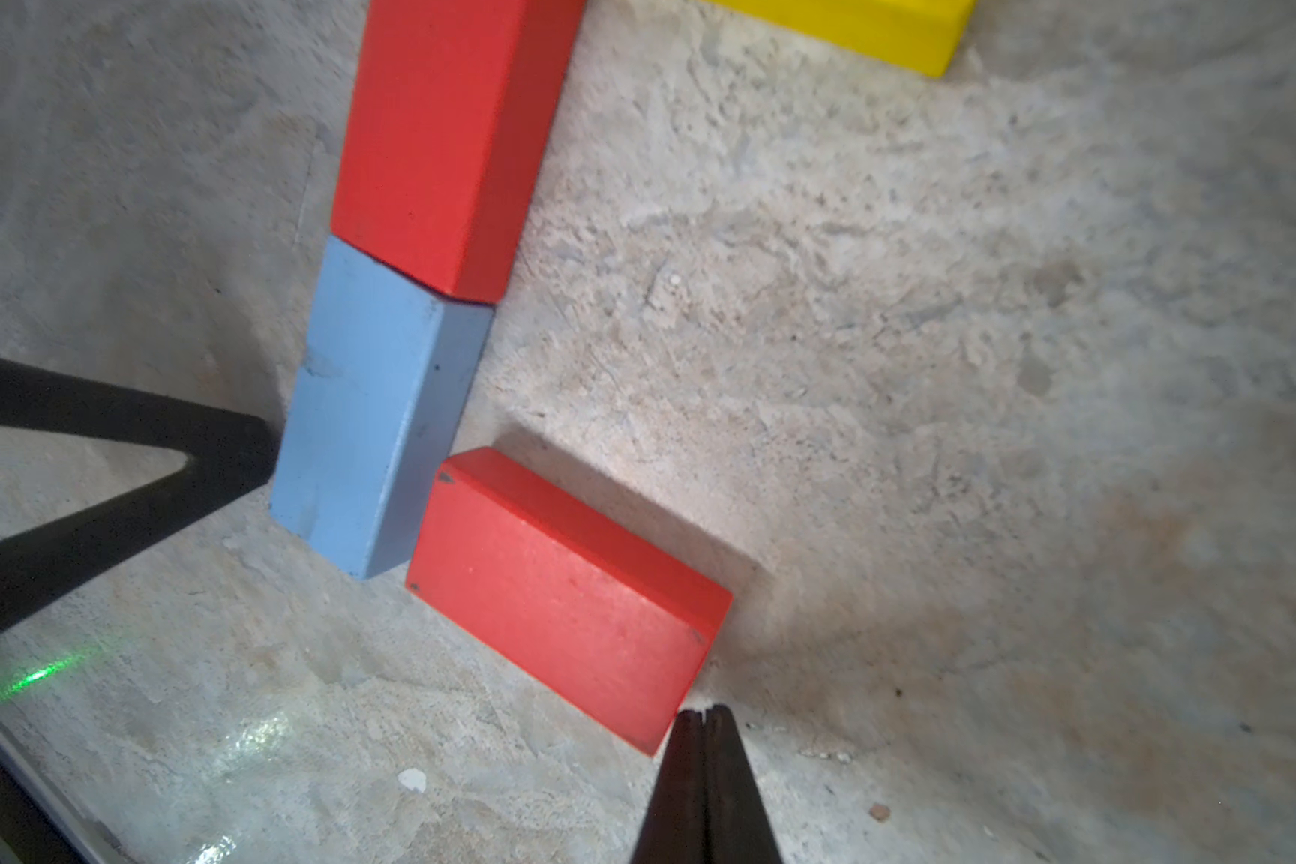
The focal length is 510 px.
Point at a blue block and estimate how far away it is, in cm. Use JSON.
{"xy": [365, 424], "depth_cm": 10.0}
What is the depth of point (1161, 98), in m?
0.070
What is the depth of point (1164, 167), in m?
0.071
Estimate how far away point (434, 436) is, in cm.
10.5
